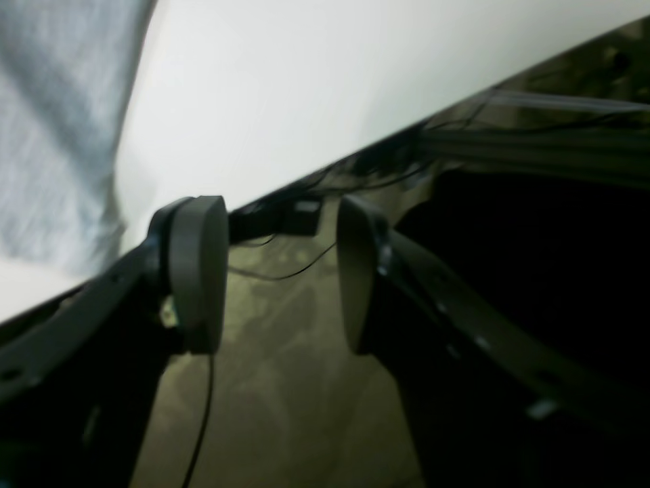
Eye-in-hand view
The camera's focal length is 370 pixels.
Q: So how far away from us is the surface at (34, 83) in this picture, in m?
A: Somewhere near 0.127 m.
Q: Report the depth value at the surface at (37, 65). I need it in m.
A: Maybe 0.126 m.
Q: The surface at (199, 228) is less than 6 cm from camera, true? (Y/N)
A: N
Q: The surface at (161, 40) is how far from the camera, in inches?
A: Maybe 5.4 in.
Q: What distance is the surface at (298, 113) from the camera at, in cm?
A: Looks like 16.0 cm.
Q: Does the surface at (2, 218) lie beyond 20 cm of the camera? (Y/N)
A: N
